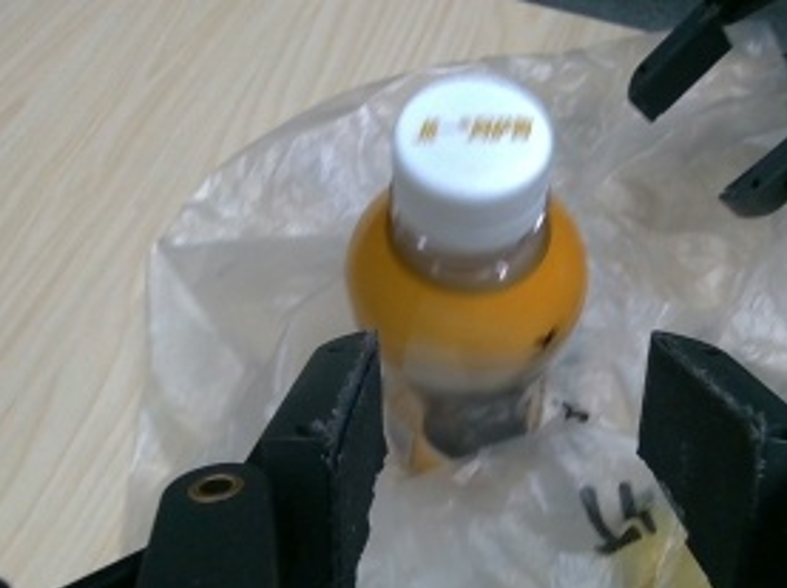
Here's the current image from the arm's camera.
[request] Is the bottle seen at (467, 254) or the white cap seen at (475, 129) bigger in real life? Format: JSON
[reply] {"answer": "bottle"}
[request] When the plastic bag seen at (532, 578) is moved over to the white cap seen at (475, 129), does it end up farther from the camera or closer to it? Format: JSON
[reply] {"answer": "closer"}
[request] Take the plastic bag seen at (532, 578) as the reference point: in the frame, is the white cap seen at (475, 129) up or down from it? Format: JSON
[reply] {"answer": "up"}
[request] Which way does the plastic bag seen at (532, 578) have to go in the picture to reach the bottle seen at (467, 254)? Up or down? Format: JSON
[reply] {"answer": "up"}
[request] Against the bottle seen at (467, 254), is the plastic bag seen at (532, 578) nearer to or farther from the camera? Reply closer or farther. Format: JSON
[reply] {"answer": "farther"}
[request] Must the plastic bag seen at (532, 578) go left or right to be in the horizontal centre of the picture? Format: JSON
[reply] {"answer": "left"}
